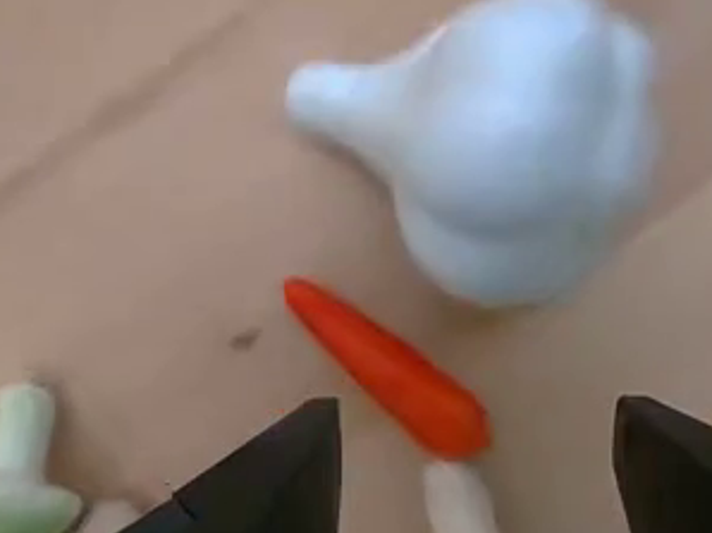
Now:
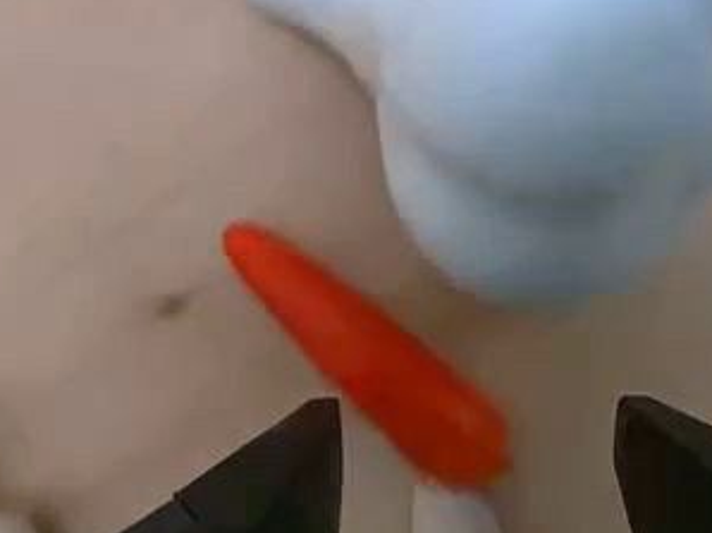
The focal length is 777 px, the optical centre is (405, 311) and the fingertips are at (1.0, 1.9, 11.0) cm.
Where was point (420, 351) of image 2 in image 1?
[425, 365]
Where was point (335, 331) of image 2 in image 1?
[364, 352]
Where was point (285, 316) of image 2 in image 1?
[328, 343]
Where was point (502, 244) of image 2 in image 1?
[485, 264]
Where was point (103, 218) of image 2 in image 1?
[196, 279]
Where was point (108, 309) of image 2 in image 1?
[198, 343]
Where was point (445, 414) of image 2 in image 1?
[446, 410]
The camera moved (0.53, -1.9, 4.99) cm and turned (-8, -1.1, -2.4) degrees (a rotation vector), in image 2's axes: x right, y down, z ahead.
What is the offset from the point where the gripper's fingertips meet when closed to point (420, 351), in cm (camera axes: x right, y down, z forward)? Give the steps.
Match in image 1: (425, 365)
Lens distortion: small
Corrected for the turn = (425, 365) rotated by (8, 1.1, 2.4) degrees = (440, 257)
Shift in y = 257 - 351 = -94 px
Pixels from centre = 257 - 311 = -54 px
Depth = (focal length · move down - pixels from centre · move ahead) / shift = (777 · (-1.9) - (-54) · 4.99) / (-94) = (-1476.3 - (-269.46)) / (-94) = -1206.84 / (-94) = 12.8 cm
Right of the camera = (x - centre x) · depth / focal length = (420 - 405) · 12.8 / 777 = 0.2 cm
Down from the camera = (y - centre y) · depth / focal length = (351 - 311) · 12.8 / 777 = 0.7 cm
Offset = (right, down, depth) - fingertips = (0.2, 0.7, 12.8) - (1.0, 1.9, 11.0) = (-0.8, -1.2, 1.8) cm
Between the fingers? no
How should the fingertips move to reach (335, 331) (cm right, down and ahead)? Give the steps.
Match in image 1: (364, 352)
Lens distortion: small
Corrected for the turn = (364, 352) rotated by (8, 1.1, 2.4) degrees = (379, 242)
Shift in y = 242 - 331 = -89 px
Pixels from centre = 242 - 311 = -69 px
Depth = (focal length · move down - pixels from centre · move ahead) / shift = (777 · (-1.9) - (-69) · 4.99) / (-89) = (-1476.3 - (-344.31)) / (-89) = -1131.99 / (-89) = 12.7 cm
Right of the camera = (x - centre x) · depth / focal length = (335 - 405) · 12.7 / 777 = -1.1 cm
Down from the camera = (y - centre y) · depth / focal length = (331 - 311) · 12.7 / 777 = 0.3 cm
Offset = (right, down, depth) - fingertips = (-1.1, 0.3, 12.7) - (1.0, 1.9, 11.0) = (-2.1, -1.6, 1.7) cm
Between the fingers? no
